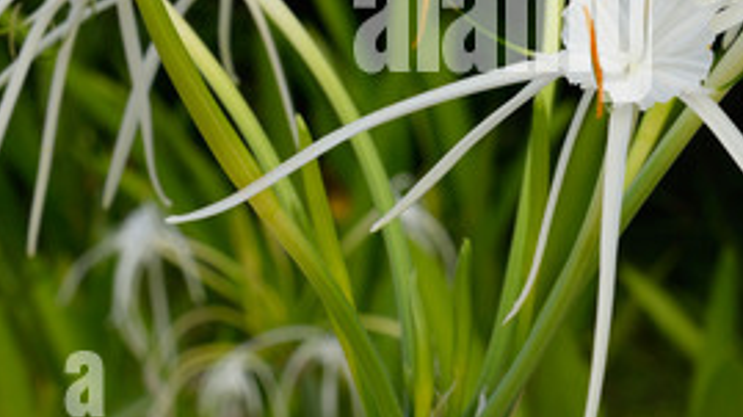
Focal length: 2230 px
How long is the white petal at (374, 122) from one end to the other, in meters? 0.093 m
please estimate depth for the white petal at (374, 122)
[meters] 0.490 m
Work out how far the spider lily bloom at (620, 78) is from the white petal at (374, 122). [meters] 0.056 m
